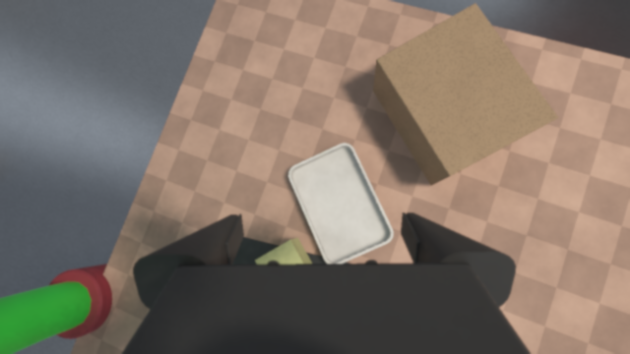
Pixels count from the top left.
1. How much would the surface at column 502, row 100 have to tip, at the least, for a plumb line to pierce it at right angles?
About 0 deg
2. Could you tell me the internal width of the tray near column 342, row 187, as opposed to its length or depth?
About 0.086 m
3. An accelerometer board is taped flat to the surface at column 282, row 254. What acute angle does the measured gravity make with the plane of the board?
About 90 deg
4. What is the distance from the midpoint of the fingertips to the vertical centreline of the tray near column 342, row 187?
About 0.024 m
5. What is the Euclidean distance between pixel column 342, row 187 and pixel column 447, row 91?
About 0.168 m
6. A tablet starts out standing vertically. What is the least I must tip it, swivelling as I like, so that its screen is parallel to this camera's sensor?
About 79 deg
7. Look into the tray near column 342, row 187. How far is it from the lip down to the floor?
About 0.015 m
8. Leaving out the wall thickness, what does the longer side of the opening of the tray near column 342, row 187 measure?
About 0.131 m
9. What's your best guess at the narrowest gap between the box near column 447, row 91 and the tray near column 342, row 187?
About 0.062 m
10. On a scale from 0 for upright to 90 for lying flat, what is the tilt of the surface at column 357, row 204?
About 90 deg
